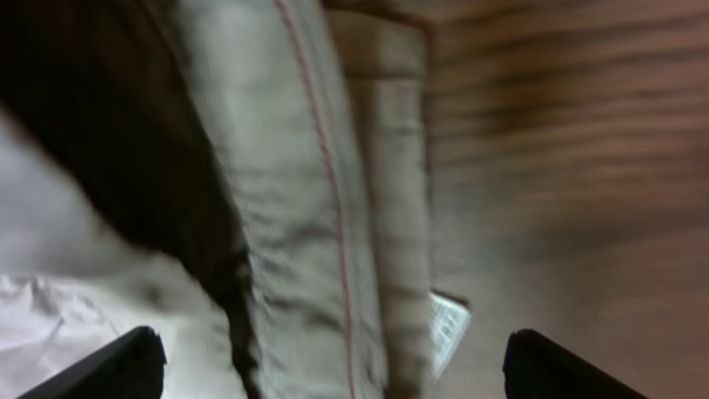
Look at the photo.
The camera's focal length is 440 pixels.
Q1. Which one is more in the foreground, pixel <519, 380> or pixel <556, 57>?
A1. pixel <519, 380>

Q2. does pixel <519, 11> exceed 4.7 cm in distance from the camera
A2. yes

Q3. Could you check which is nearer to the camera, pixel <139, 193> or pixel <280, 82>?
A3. pixel <280, 82>

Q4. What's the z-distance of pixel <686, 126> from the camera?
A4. ~12.2 cm

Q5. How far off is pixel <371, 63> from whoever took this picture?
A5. ~12.6 cm

